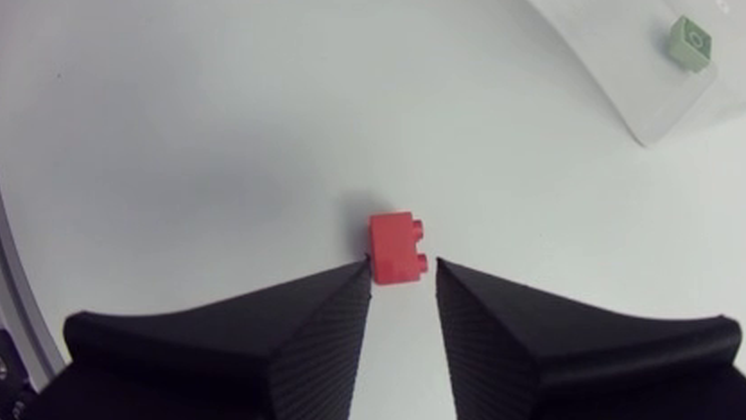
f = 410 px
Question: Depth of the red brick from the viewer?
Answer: 17.6 cm.

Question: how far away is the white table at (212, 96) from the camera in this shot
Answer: 22.4 cm.

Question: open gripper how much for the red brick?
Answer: 2.3 cm.

